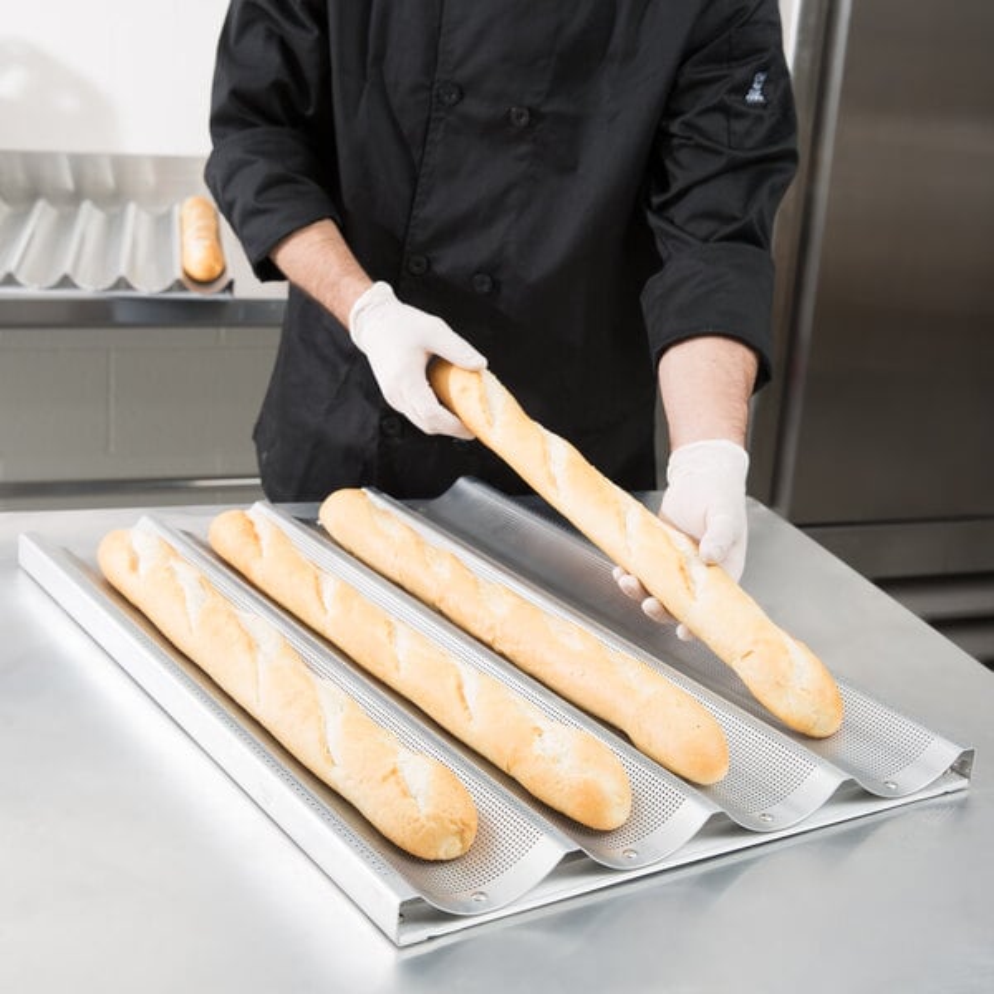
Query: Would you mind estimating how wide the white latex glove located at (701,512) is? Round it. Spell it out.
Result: eight centimetres
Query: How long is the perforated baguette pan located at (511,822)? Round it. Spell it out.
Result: seventy-one centimetres
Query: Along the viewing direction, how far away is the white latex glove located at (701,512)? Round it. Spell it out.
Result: one hundred ninety-five centimetres
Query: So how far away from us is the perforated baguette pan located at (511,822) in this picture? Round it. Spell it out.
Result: one hundred fifty-five centimetres
